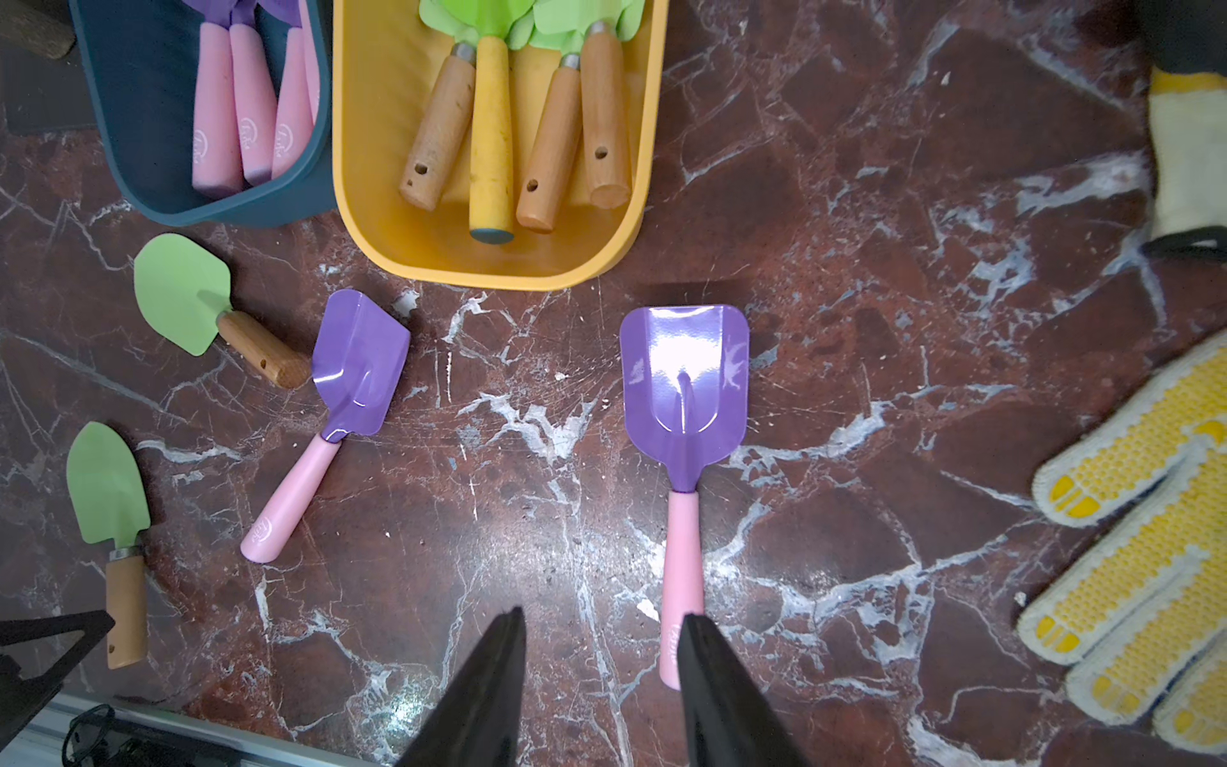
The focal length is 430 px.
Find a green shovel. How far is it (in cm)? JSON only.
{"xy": [104, 477], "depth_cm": 37.8}
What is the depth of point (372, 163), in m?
0.236
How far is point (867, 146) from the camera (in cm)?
22.4
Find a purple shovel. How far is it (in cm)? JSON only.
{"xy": [684, 344], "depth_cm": 23.7}
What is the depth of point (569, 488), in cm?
28.2
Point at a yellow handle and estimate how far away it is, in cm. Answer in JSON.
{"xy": [492, 174], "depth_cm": 23.8}
